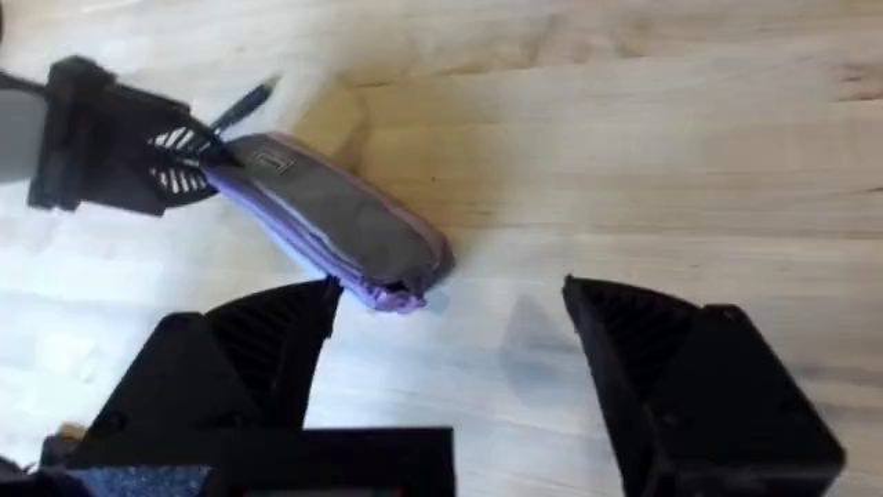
- sensor-to-bag @ (335, 222) distance (centimeters): 36.4
- real length of the bag @ (335, 222) (centimeters): 18.4
